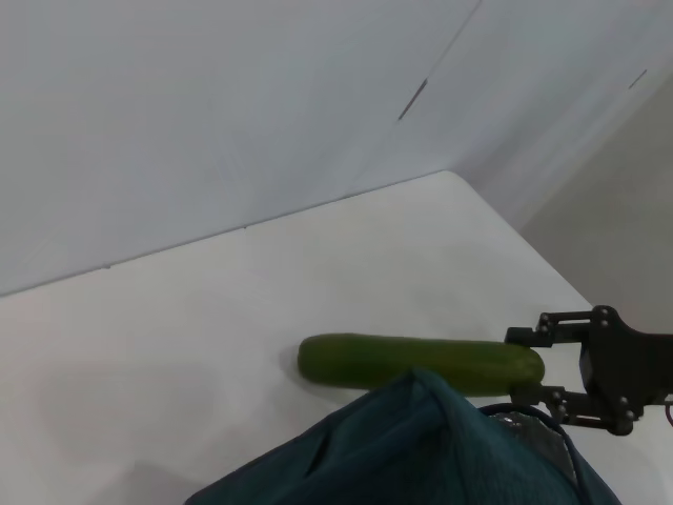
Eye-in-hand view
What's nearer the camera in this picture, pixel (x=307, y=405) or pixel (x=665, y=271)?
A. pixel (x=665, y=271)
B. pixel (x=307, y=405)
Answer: B
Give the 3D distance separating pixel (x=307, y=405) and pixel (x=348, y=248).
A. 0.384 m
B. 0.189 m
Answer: B
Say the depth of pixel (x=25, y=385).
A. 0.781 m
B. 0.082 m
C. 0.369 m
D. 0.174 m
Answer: C
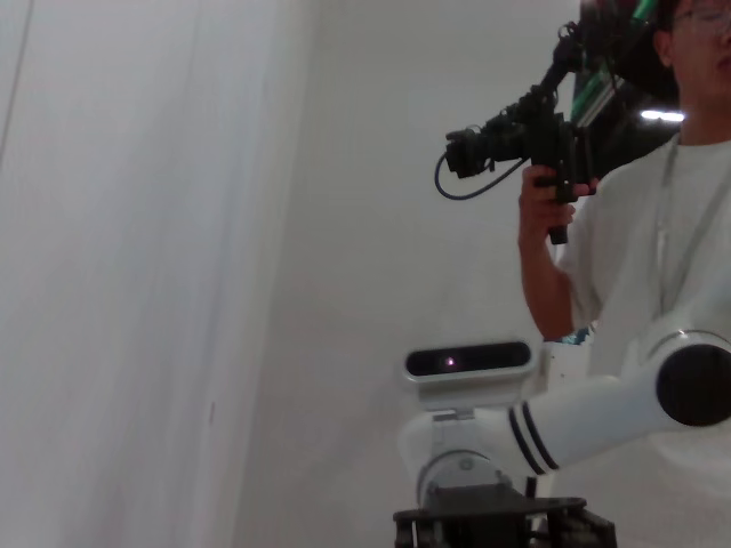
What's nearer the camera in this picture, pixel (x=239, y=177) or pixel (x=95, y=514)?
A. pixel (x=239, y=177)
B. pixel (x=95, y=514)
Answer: B
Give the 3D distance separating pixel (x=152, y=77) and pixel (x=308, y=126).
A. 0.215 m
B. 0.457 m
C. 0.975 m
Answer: C
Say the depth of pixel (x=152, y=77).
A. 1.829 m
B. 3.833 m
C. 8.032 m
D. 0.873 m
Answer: D
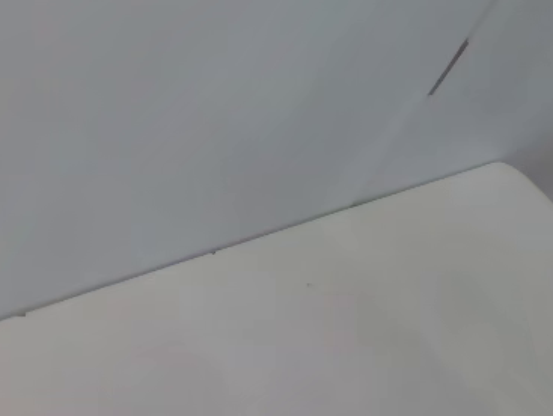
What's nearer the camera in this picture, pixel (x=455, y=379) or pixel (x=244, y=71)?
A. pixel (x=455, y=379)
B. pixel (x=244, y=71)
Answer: B
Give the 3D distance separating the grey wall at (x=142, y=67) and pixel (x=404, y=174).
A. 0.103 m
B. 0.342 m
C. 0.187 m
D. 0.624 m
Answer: B
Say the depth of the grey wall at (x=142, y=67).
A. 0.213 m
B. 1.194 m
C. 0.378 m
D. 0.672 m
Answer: C
